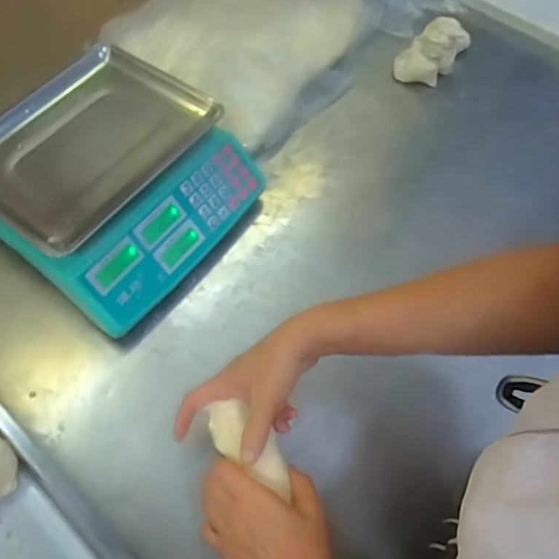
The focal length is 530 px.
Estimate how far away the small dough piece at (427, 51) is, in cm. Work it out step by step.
Edges: (459, 21), (401, 82)
Physical size ≈ 12.1 cm
Size in the image = √((459 − 401)² + (82 − 21)²) = 84 px
Depth = focal length × physical size ÷ size in the image = 530 × 12.1 ÷ 84 = 76.3 cm
